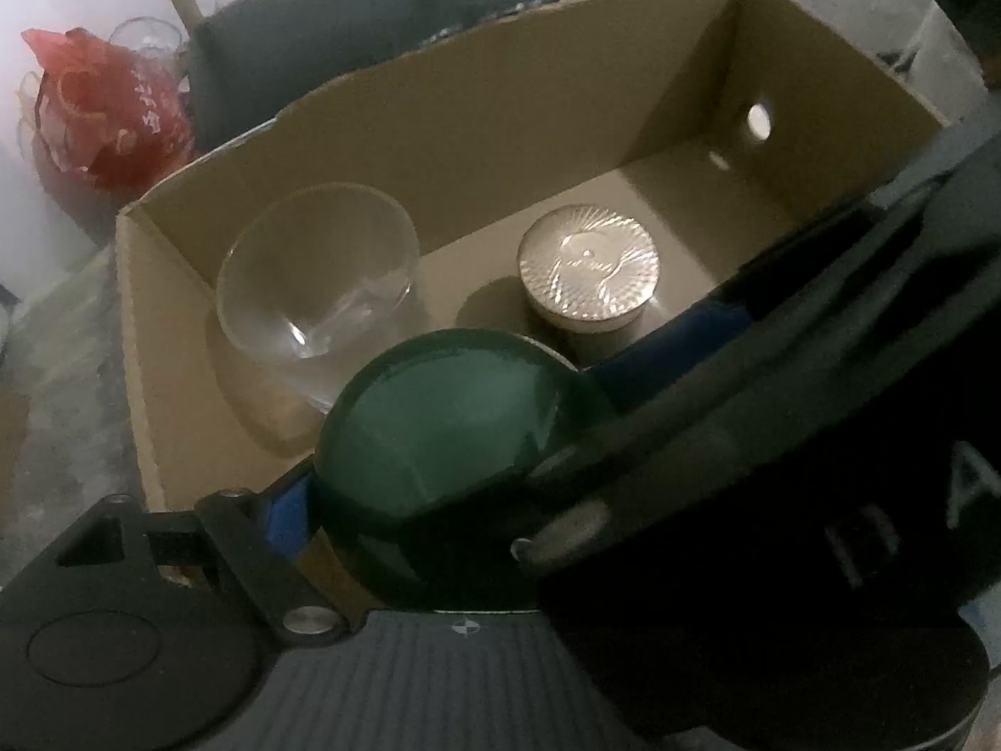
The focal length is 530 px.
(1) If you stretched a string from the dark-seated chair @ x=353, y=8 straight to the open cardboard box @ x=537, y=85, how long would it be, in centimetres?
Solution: 41.9 centimetres
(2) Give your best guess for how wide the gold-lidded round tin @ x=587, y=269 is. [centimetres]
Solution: 5.5 centimetres
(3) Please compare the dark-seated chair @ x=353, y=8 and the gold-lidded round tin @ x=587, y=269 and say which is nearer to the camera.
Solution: The gold-lidded round tin
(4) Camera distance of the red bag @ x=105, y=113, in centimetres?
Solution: 70.2 centimetres
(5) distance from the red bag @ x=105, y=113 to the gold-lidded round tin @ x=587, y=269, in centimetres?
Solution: 92.6 centimetres
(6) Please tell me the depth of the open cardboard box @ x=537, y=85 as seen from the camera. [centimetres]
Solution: 21.9 centimetres
